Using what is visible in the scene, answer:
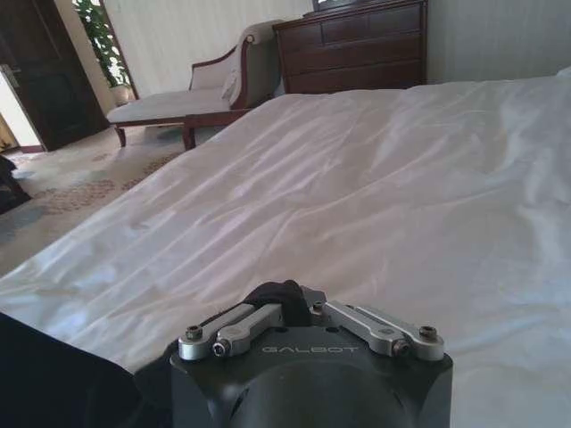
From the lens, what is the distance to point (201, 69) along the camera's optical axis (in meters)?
3.656

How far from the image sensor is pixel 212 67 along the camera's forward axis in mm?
3590

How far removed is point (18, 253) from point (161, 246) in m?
1.997

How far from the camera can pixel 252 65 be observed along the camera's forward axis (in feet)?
9.381

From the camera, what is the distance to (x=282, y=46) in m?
2.852

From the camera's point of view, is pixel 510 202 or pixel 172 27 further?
pixel 172 27

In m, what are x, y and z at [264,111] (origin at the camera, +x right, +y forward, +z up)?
(-0.065, 1.331, 0.400)

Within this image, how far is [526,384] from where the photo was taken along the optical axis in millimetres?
332

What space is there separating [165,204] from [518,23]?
3.109m

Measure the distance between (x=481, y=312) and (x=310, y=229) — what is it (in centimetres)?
28.0

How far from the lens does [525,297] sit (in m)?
0.415

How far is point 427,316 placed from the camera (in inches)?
16.44

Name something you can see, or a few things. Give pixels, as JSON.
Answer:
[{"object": "black cloth", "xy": [278, 292]}]

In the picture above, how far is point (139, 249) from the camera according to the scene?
65.1cm

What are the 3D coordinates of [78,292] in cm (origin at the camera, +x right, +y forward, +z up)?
(-33.9, 57.7, -12.5)

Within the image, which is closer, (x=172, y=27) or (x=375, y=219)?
(x=375, y=219)

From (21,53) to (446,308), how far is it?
5.044 m

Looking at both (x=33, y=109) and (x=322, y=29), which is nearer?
(x=322, y=29)
